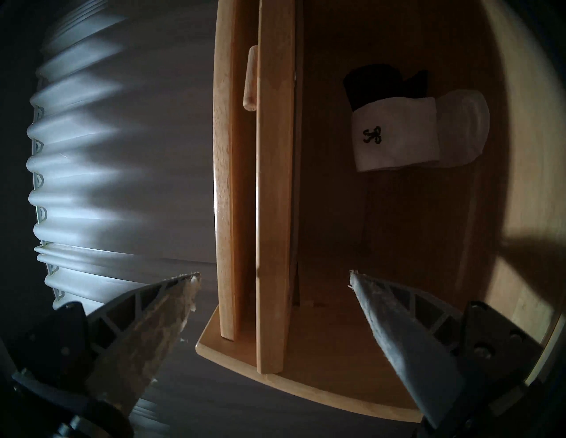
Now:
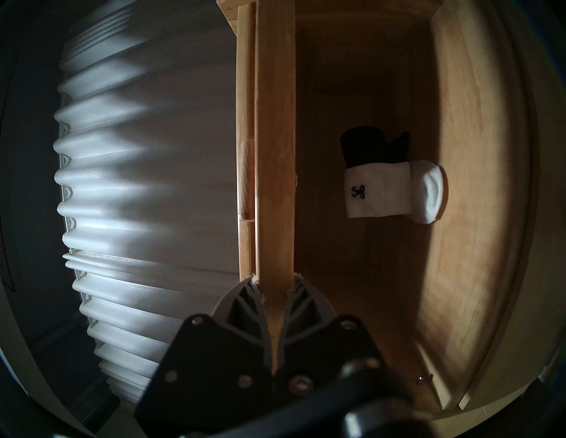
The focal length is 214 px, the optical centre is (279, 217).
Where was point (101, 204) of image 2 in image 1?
[71, 191]
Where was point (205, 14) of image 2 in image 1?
out of view
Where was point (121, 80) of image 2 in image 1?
[98, 59]
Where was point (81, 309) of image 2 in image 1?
[54, 306]
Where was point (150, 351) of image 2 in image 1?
hidden
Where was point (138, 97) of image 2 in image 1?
[115, 75]
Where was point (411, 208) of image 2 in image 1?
[439, 152]
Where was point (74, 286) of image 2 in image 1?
[47, 282]
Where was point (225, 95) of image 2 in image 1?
[206, 70]
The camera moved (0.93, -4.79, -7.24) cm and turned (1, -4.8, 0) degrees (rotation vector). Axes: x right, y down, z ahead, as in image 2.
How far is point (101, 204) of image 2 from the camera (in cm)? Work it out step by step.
Match in image 1: (71, 191)
Lens distortion: too large to triangulate
Depth ~ 124.1 cm
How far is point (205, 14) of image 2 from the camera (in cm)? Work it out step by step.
Match in image 1: out of view, so can't triangulate
Depth ~ 92.4 cm
